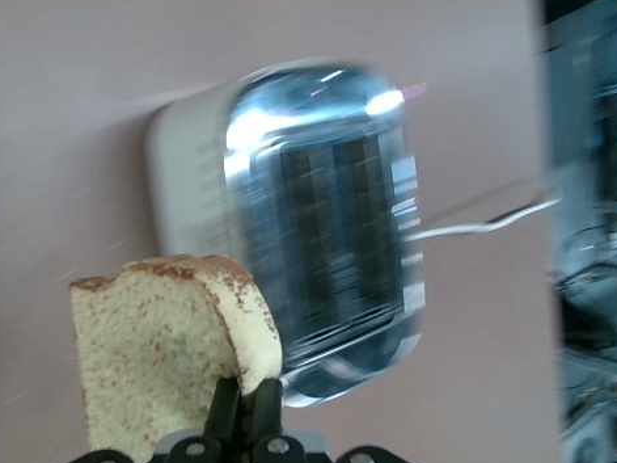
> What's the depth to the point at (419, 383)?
70.7 cm
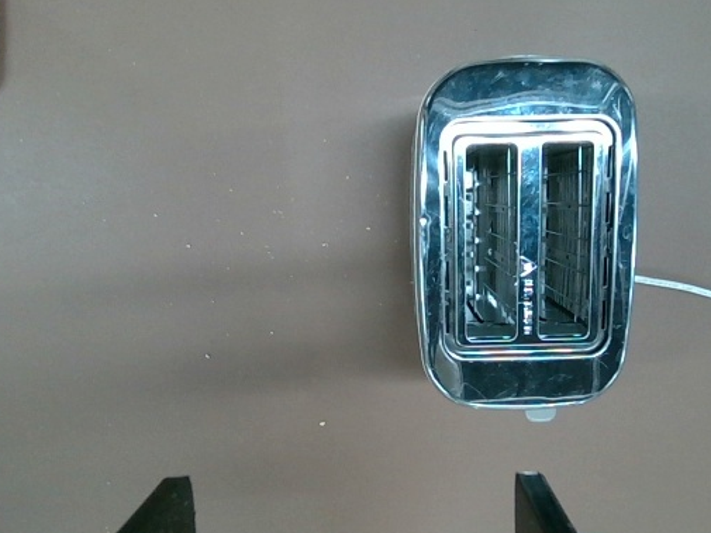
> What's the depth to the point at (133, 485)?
61.4 cm
